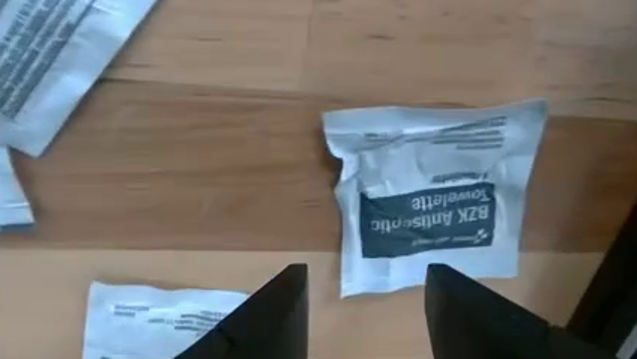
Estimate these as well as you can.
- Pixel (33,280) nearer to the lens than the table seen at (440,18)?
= no
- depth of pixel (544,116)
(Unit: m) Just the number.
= 0.116
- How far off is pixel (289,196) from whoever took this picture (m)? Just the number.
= 0.119
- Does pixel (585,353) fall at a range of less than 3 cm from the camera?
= no
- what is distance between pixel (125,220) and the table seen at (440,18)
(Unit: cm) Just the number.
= 8.4
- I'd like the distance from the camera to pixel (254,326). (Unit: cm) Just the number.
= 7.3
